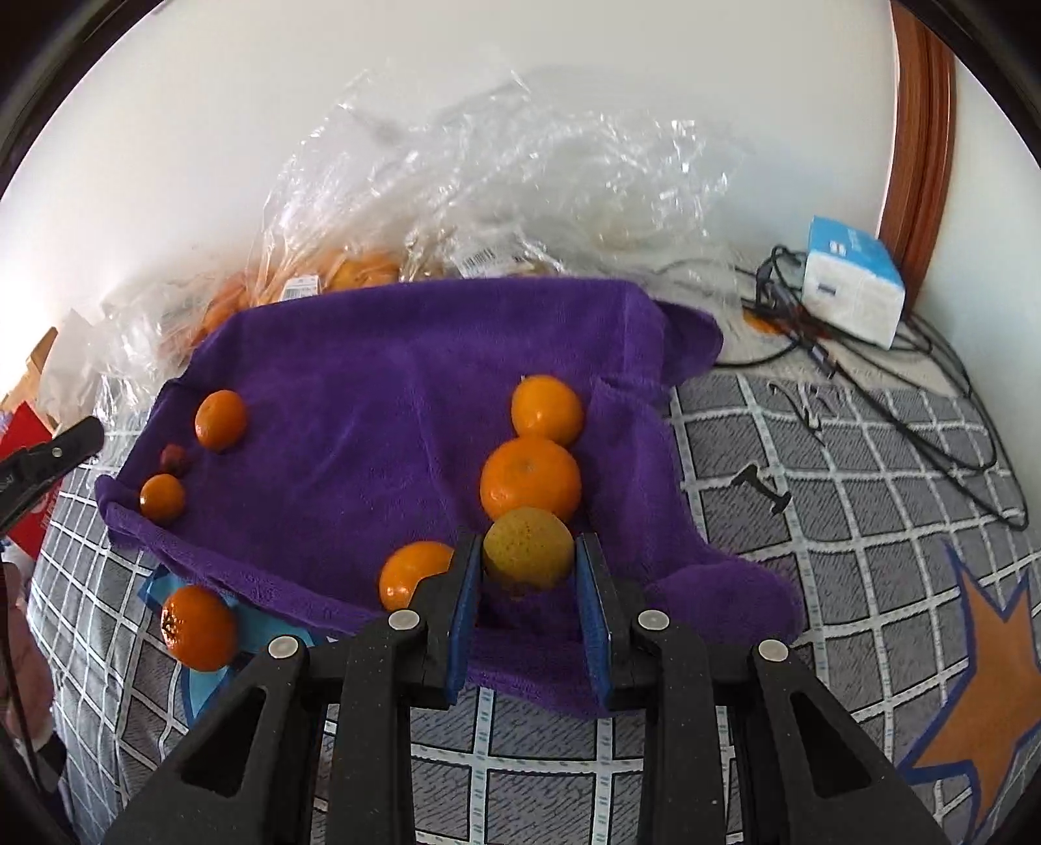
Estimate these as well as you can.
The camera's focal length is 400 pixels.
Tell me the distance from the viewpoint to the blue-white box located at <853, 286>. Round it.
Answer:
21 centimetres
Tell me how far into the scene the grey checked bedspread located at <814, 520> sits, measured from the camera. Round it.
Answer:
15 centimetres
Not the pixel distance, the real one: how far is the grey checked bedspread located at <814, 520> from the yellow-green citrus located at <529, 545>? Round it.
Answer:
14 centimetres
